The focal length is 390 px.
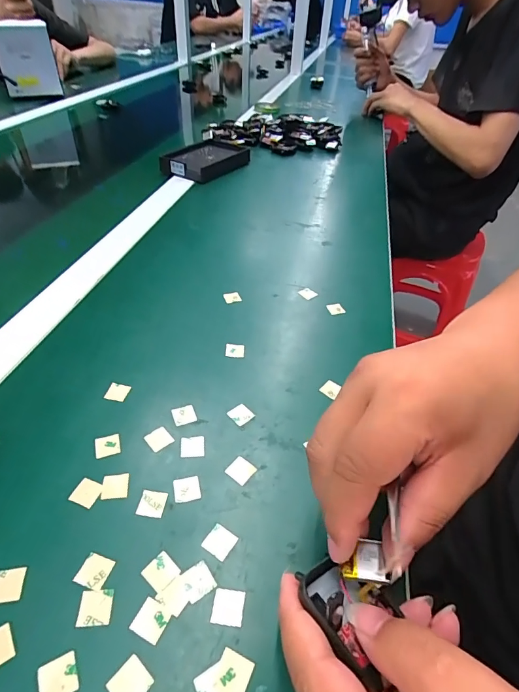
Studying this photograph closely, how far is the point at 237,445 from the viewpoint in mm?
271

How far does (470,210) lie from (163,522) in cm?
104.7

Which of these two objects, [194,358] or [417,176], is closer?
[194,358]

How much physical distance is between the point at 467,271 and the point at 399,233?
0.27 meters

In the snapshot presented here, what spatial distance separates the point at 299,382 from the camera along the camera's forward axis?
1.039 ft

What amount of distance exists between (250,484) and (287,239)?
33.8 centimetres

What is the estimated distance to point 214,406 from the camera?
11.56 inches

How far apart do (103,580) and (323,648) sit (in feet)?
0.39

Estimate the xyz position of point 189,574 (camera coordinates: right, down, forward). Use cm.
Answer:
(-3.7, 12.2, 20.9)

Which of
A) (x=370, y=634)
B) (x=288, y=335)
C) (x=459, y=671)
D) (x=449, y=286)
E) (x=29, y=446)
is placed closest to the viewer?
(x=459, y=671)

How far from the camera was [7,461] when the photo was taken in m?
0.25

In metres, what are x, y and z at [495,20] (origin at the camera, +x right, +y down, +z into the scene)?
(0.482, -0.664, 0.801)

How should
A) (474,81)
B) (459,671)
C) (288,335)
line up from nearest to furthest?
(459,671) → (288,335) → (474,81)

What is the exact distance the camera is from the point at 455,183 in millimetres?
966

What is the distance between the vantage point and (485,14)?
83.3 cm

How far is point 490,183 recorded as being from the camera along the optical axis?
0.92 m

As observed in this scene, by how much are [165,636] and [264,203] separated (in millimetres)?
513

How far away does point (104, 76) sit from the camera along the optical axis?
1424mm

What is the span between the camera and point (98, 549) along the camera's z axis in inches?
8.48

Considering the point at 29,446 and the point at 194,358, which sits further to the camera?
the point at 194,358

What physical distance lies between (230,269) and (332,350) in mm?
156

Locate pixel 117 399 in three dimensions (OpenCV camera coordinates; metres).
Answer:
(-0.106, 0.040, 0.293)

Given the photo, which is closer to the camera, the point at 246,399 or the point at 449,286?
the point at 246,399
